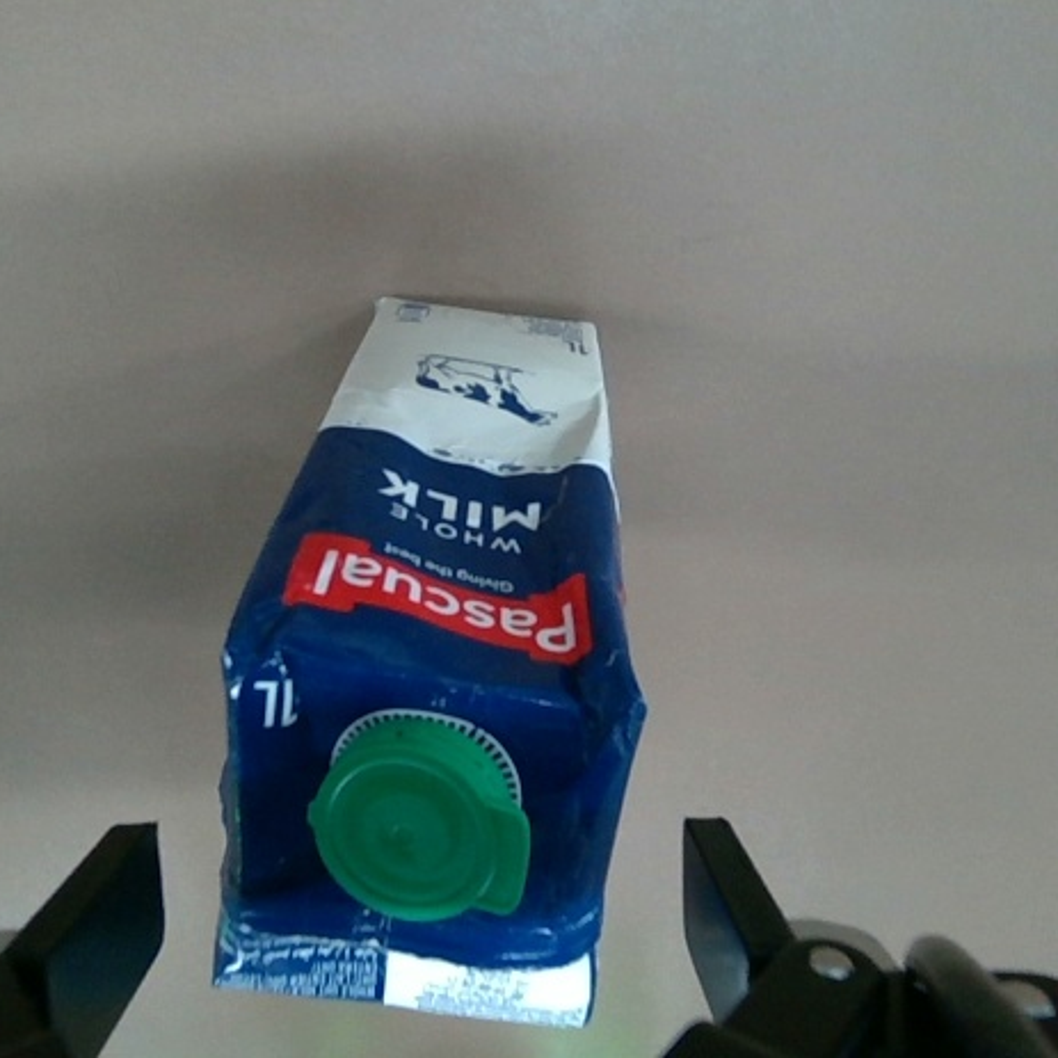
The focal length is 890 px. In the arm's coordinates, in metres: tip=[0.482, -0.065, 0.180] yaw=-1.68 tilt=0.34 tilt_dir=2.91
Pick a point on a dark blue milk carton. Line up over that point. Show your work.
Dark blue milk carton: pixel (437, 704)
Going straight down, the gripper lands at: (422, 835)
Error right in the image: about 0.004 m
Error up in the image: about 0.036 m
Image right, in the arm's axes = (cos(yaw), sin(yaw)) = (cos(-1.68), sin(-1.68)) = (-0.109, -0.994)
Image up, in the arm's axes = (-sin(yaw), cos(yaw)) = (0.994, -0.109)
Move = error right * image right + error up * image up = 0.004 * (-0.109, -0.994) + 0.036 * (0.994, -0.109) = (0.035, -0.008) m
Target = tip + move = (0.482, -0.065) + (0.035, -0.008) = (0.517, -0.073) m
Distance to move = sqrt(0.035^2 + (-0.008)^2) = 0.036 m
Lined up before moving (within 0.02 m)? 0.036 >= 0.02, so no
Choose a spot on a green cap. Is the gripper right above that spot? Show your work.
Green cap: pixel (421, 830)
Going straight down, the gripper lands at: (422, 835)
Error right in the image: about 0.003 m
Error up in the image: about 0.022 m
Image right, in the arm's axes = (cos(yaw), sin(yaw)) = (cos(-1.68), sin(-1.68)) = (-0.109, -0.994)
Image up, in the arm's axes = (-sin(yaw), cos(yaw)) = (0.994, -0.109)
Move = error right * image right + error up * image up = 0.003 * (-0.109, -0.994) + 0.022 * (0.994, -0.109) = (0.022, -0.005) m
Target = tip + move = (0.482, -0.065) + (0.022, -0.005) = (0.504, -0.070) m
Distance to move = sqrt(0.022^2 + (-0.005)^2) = 0.023 m
Lined up (within 0.02 m)? 0.023 >= 0.02, so no
